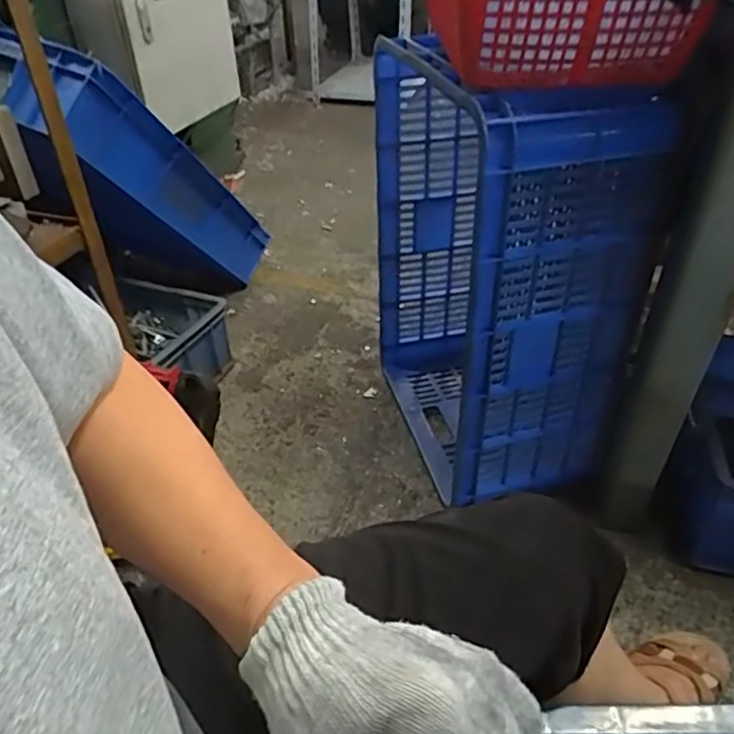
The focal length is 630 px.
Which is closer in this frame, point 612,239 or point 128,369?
point 128,369

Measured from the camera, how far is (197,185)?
1.291 meters

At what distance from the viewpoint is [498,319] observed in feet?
2.507

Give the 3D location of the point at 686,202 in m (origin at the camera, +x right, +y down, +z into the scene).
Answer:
(0.356, -0.183, 0.702)

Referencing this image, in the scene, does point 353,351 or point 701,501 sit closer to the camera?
point 701,501

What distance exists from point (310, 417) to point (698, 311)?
2.256ft

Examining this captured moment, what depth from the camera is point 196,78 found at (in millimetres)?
1677

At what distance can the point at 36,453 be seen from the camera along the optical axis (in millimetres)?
214

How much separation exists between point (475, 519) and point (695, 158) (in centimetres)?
47.5

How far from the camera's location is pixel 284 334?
1.415m

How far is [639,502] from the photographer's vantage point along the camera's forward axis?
35.44 inches

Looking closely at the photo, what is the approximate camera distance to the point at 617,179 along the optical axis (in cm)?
68.0

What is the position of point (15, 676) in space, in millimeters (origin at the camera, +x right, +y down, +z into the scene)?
(-94, 83, 166)

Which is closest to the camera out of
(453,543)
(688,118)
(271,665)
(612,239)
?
(271,665)

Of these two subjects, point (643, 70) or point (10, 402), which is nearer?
point (10, 402)

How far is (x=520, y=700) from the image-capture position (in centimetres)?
25.7

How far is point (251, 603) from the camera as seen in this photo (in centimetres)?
26.4

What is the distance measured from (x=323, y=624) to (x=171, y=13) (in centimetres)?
163.5

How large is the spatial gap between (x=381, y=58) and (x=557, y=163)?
413 millimetres

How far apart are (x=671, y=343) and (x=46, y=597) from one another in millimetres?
756

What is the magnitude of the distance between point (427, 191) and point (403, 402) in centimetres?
39.4

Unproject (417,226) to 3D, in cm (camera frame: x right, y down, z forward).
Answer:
(9.0, -24.9, 111.8)

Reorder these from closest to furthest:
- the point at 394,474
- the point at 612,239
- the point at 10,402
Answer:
the point at 10,402 < the point at 612,239 < the point at 394,474
